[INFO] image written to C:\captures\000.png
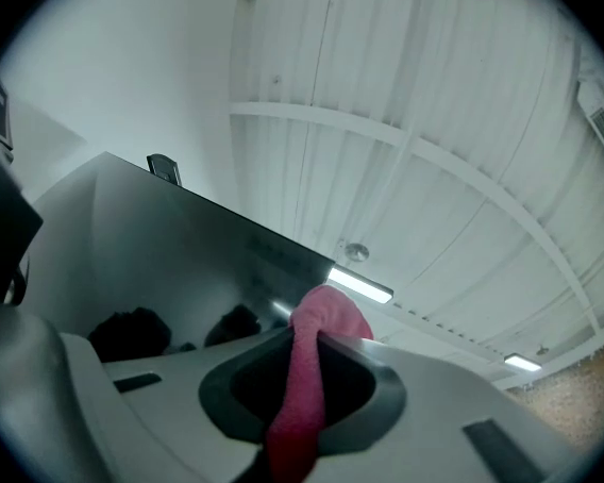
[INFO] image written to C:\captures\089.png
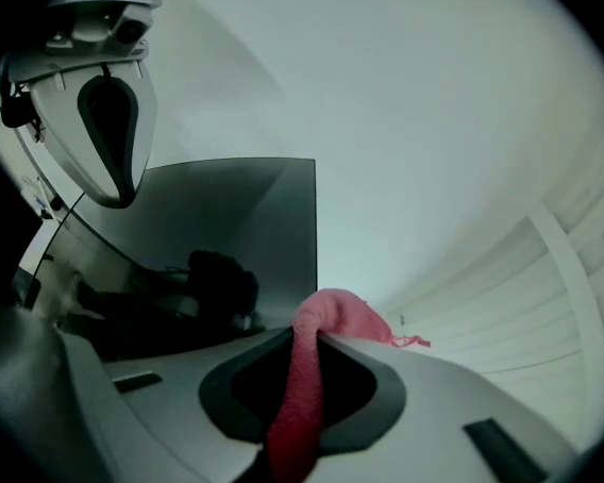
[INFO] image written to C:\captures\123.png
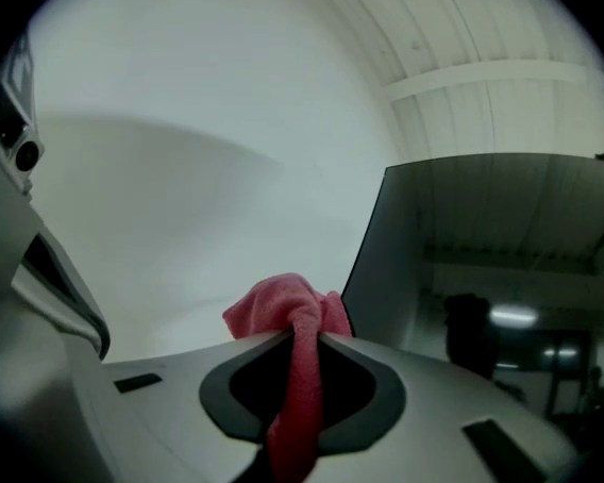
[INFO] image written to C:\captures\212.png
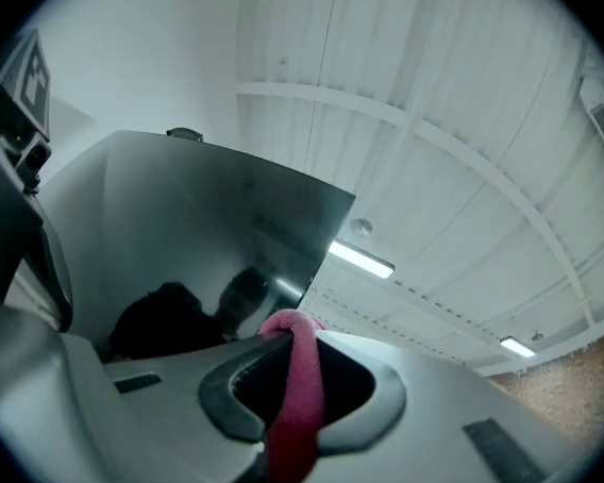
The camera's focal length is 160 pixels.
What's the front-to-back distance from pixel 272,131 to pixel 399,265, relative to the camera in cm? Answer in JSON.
{"answer_cm": 30.5}

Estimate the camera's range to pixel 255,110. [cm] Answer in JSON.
{"answer_cm": 133.9}

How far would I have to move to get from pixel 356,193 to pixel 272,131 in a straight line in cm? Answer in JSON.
{"answer_cm": 103.6}

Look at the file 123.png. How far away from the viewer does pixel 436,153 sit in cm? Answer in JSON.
{"answer_cm": 97.8}

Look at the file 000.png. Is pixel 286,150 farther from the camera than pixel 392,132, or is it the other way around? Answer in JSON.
{"answer": "pixel 286,150"}

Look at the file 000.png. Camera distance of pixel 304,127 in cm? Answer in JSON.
{"answer_cm": 115.4}

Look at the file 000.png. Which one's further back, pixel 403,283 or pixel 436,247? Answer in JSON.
{"answer": "pixel 403,283"}

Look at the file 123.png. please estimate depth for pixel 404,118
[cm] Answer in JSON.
{"answer_cm": 92.8}

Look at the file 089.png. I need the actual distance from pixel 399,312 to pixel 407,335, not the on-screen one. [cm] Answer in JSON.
{"answer_cm": 29.2}

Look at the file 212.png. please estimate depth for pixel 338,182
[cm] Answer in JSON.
{"answer_cm": 149.0}

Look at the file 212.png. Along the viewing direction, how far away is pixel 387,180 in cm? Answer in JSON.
{"answer_cm": 122.9}

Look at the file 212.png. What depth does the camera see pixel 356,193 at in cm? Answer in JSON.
{"answer_cm": 146.3}

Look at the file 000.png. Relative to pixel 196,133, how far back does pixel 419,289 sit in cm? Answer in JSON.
{"answer_cm": 48.6}

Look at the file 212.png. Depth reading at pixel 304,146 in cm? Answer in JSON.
{"answer_cm": 140.3}

